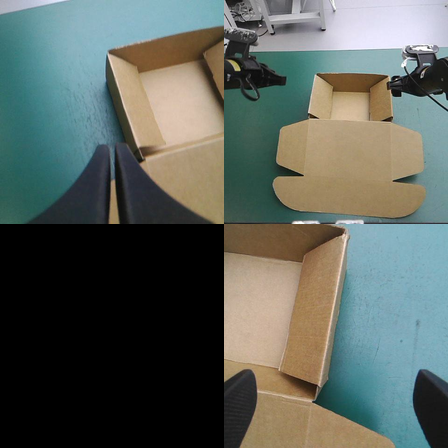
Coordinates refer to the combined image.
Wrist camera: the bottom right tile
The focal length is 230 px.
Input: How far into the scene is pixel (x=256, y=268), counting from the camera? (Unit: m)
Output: That's 0.38 m.
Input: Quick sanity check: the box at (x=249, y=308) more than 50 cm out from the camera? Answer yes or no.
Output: no
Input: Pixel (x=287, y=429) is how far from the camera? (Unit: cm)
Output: About 22 cm from the camera.
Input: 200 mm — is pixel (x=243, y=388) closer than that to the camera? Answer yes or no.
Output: yes
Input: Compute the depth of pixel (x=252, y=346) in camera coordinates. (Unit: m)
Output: About 0.36 m from the camera.
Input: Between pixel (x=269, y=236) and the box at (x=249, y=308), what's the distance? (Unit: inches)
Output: Straight line: 5 in.
